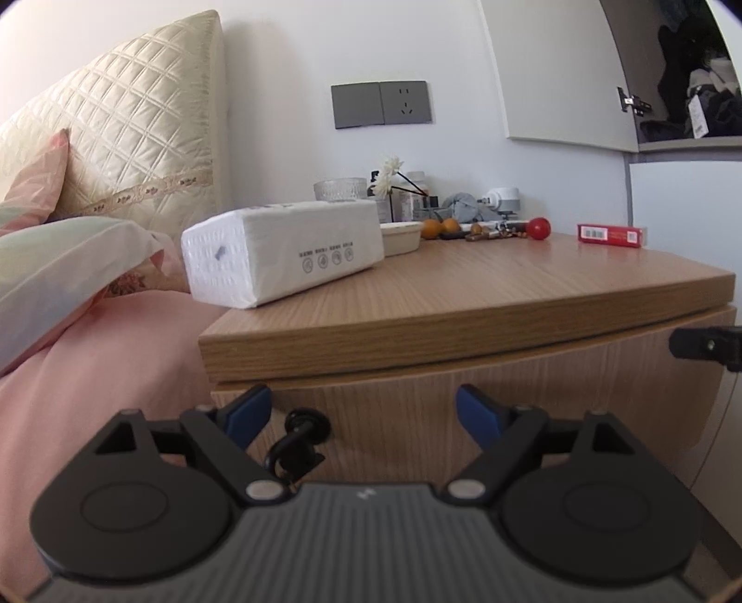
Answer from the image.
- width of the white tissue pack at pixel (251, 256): 5.5 centimeters
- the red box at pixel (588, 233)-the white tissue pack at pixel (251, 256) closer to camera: the white tissue pack
